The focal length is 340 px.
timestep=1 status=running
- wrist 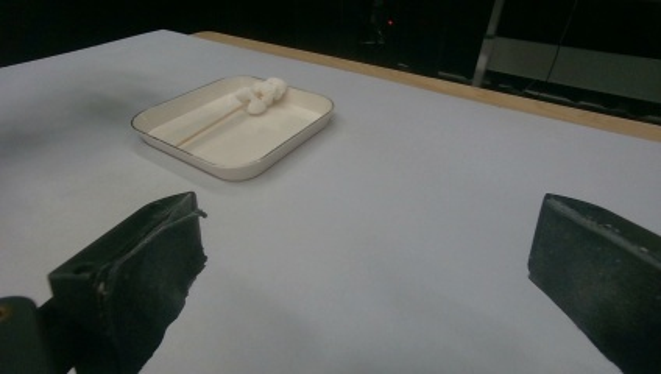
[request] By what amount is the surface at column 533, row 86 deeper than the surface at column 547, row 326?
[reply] 141.8 cm.
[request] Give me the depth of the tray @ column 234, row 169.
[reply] 25.2 cm.
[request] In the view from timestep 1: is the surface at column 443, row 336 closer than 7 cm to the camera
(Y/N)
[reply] N.
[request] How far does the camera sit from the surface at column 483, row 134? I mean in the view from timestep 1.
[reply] 32.3 cm.
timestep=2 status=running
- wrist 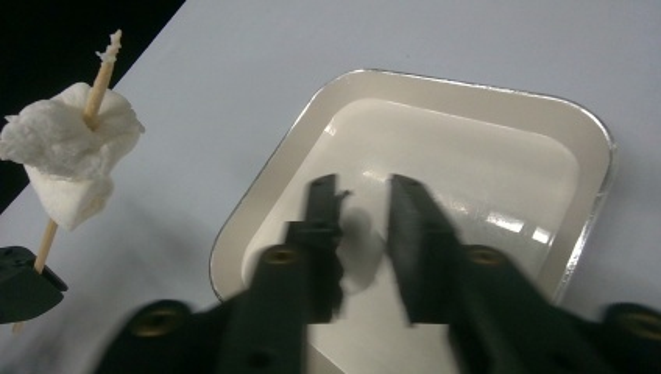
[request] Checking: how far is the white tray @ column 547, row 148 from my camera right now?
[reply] 14.9 cm.
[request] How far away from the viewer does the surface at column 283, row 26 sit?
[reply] 30.0 cm.
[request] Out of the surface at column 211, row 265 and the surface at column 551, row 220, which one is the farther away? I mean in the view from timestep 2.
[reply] The surface at column 211, row 265.
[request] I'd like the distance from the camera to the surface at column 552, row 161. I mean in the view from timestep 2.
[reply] 14.6 cm.
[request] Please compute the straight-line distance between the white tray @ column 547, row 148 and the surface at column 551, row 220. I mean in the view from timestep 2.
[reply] 3.4 cm.
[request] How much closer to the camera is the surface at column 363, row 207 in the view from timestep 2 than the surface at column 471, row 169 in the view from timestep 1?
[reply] 10.2 cm.
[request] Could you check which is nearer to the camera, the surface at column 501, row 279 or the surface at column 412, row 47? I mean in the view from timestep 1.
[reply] The surface at column 501, row 279.
